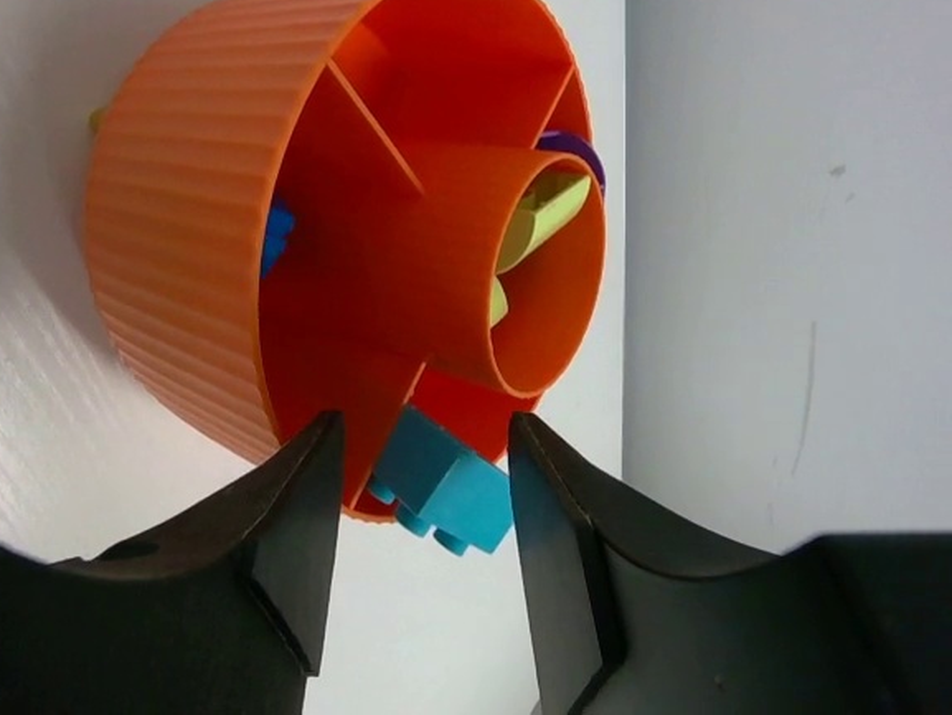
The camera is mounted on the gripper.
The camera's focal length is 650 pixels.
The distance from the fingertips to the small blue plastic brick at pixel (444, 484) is 0.018m.
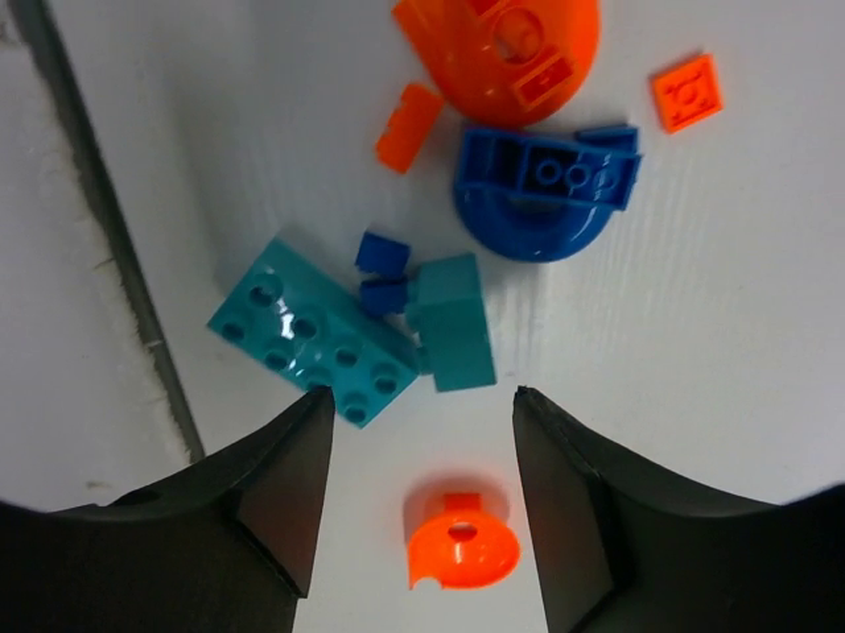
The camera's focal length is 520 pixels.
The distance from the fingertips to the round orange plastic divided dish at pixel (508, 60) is 0.094m.
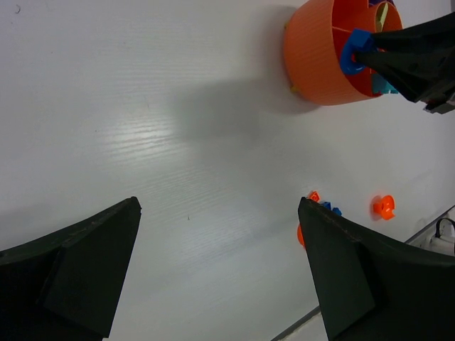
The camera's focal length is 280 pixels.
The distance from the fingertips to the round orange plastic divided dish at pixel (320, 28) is 0.260m.
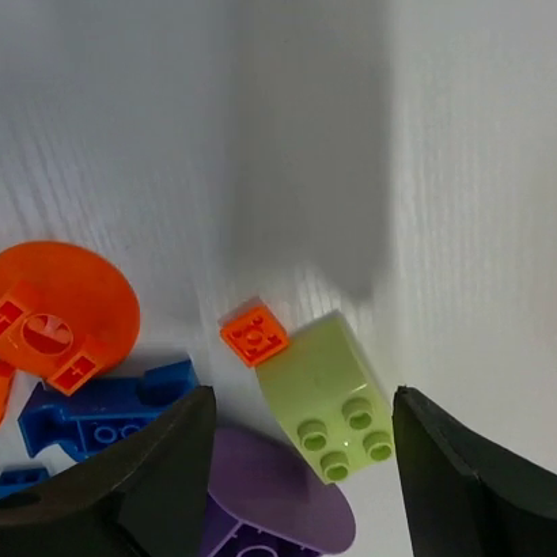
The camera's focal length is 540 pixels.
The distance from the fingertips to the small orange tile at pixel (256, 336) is 0.031m.
